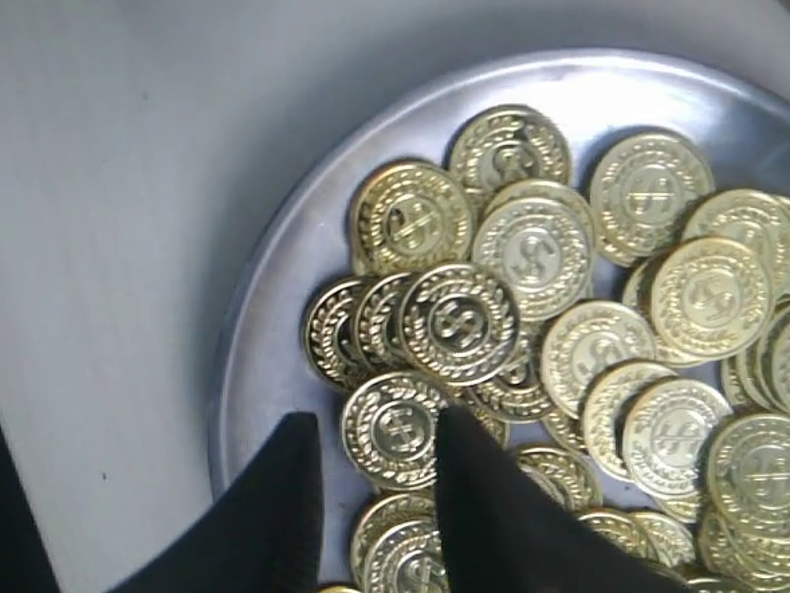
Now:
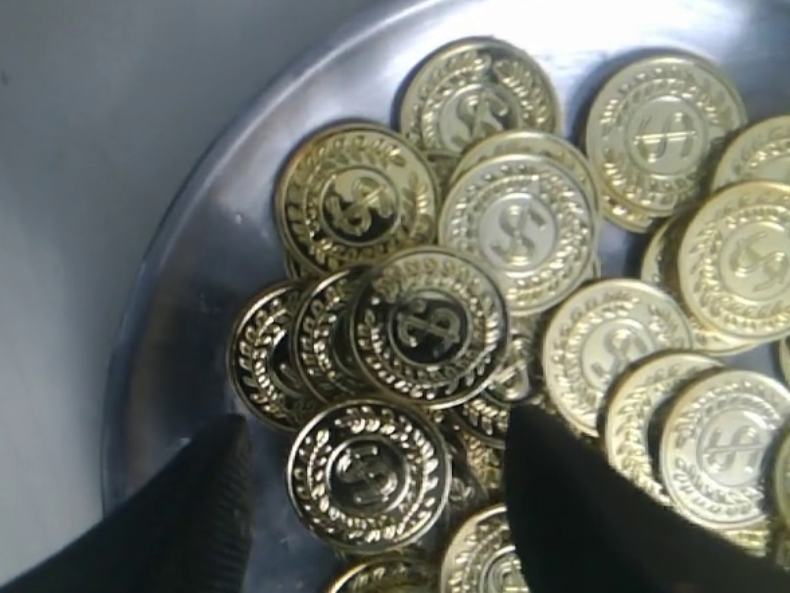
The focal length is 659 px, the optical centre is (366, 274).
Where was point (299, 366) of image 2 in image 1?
[357, 343]
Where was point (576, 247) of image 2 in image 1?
[575, 273]
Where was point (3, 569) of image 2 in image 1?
[116, 476]
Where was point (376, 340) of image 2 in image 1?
[418, 329]
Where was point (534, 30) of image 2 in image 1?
[560, 105]
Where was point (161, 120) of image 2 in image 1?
[267, 144]
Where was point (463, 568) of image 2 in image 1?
hidden
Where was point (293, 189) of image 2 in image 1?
[364, 207]
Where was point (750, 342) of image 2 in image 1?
[700, 359]
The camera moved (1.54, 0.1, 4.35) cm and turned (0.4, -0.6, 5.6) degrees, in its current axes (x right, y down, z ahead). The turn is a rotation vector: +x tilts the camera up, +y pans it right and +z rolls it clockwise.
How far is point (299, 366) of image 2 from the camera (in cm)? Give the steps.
In image 1: (357, 343)
Lens distortion: small
With the camera's turn undone = (357, 343) rotated by (-0.4, 0.6, -5.6) degrees = (371, 348)
Parallax in x = 371 − 299 = 72 px
Pixels from centre = 371 − 366 = 5 px
Depth = (focal length × move right − pixels from centre × move ahead) / parallax = (659 × 1.54 − 5 × 4.35) / 72 = (1014.86 − 21.75) / 72 = 993.11 / 72 = 13.8 cm
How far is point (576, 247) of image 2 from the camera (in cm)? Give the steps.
In image 1: (575, 273)
Lens distortion: small
With the camera's turn undone = (575, 273) rotated by (-0.4, 0.6, -5.6) degrees = (582, 257)
Parallax in y = 257 − 247 = 10 px
Pixels from centre = 257 − 274 = -17 px
Depth = (focal length × move down − pixels from centre × move ahead) / parallax = (659 × 0.1 − (-17) × 4.35) / 10 = (65.9 − (-73.95)) / 10 = 139.85 / 10 = 14.0 cm
